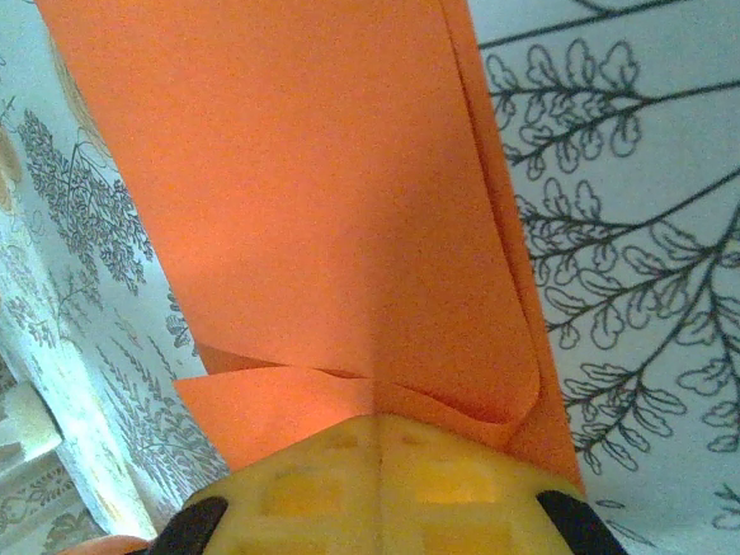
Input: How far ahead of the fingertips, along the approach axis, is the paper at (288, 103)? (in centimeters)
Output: It's 1.0 centimeters.
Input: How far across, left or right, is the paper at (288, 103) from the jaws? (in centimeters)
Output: Looks like 1.5 centimeters to the left.
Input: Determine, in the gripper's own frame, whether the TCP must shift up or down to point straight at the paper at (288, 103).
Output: Move up.
